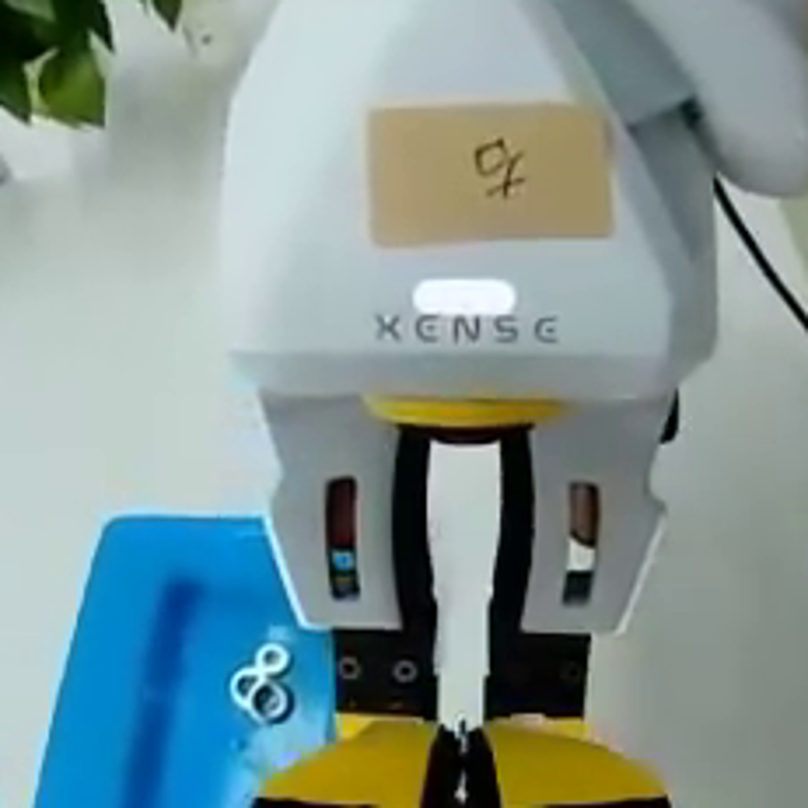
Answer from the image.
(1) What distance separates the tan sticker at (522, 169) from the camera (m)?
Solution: 0.074
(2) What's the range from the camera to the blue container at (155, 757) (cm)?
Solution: 27.1
